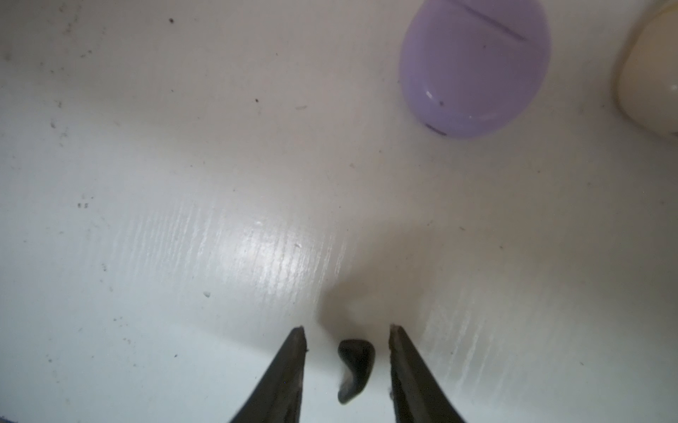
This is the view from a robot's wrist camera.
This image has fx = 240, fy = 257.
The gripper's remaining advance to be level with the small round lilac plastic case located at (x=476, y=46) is 28 mm.
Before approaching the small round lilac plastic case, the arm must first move 42 mm right and 97 mm up.
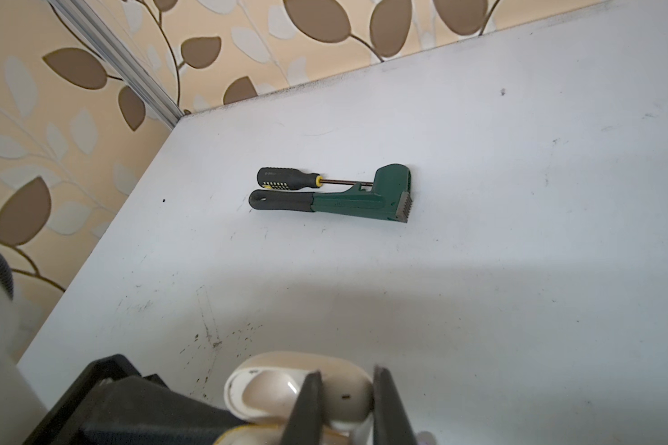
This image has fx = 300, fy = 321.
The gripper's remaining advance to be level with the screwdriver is 320 mm.
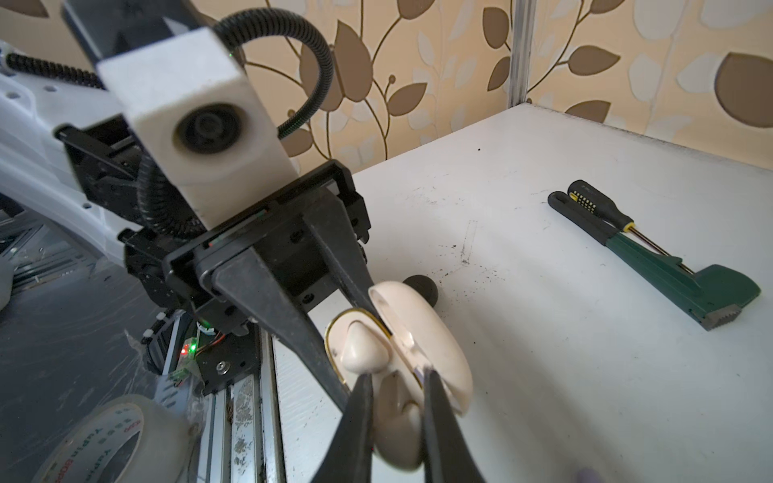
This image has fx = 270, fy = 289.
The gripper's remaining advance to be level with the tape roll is 86 mm.
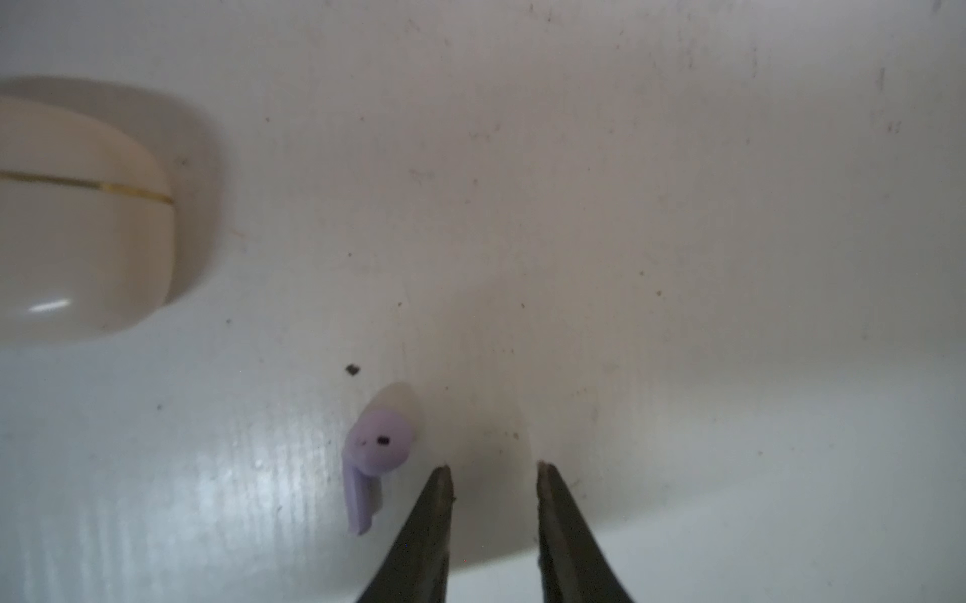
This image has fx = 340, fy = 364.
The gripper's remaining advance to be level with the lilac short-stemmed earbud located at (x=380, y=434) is 6 mm.
